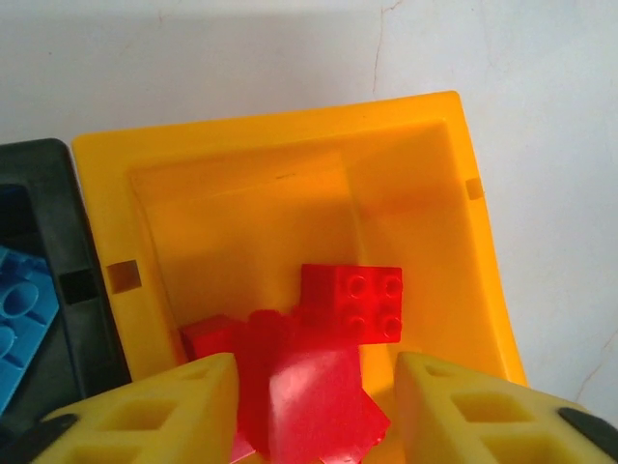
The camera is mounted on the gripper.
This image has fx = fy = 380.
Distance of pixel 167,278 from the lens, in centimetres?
16.2 cm

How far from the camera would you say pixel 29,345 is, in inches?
5.3 in

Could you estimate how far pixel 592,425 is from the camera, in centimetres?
5.9 cm

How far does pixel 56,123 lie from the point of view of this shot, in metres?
0.154 m

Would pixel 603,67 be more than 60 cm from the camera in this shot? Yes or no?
No

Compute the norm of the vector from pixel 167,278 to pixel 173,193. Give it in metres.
0.038 m

